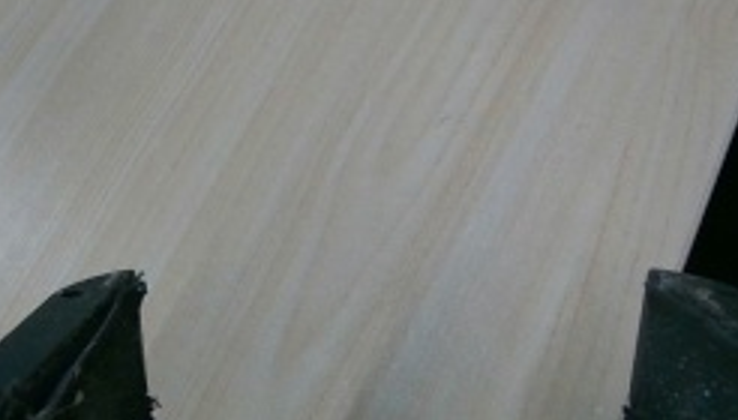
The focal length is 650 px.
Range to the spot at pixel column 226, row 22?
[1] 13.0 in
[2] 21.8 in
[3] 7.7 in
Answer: 3
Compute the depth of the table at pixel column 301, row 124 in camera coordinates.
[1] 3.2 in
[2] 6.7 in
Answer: 2
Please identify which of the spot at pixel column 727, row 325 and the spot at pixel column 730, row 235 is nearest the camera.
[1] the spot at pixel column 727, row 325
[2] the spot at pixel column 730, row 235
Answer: 1
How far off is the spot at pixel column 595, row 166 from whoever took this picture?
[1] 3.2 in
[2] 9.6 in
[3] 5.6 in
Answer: 3
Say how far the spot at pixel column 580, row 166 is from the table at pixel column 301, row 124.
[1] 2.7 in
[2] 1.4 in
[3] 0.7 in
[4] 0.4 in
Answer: 1
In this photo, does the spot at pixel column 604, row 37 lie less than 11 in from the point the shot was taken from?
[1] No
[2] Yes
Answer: 2
